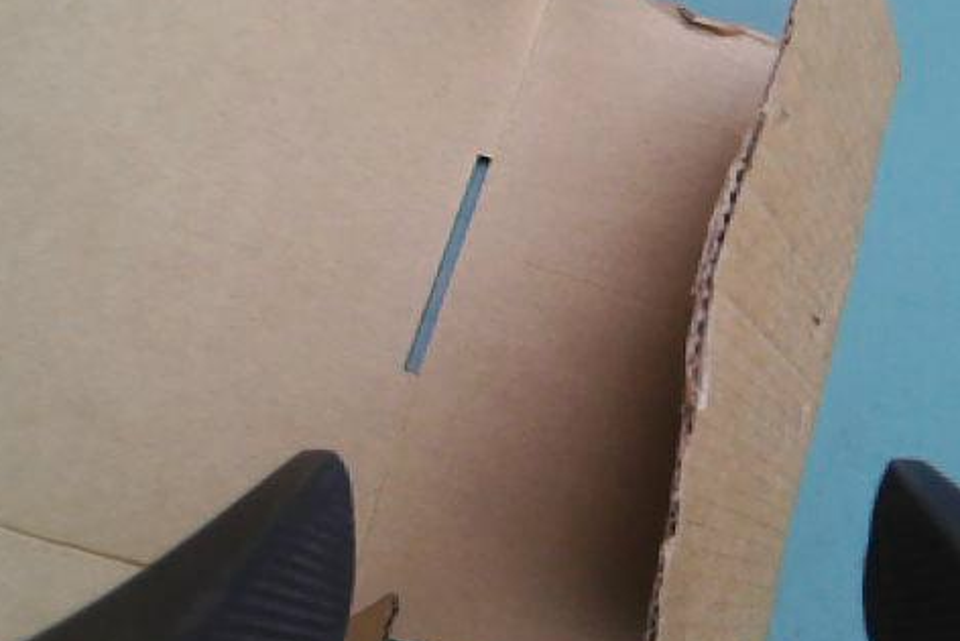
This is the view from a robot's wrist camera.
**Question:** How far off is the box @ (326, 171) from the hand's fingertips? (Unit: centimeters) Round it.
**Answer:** 17

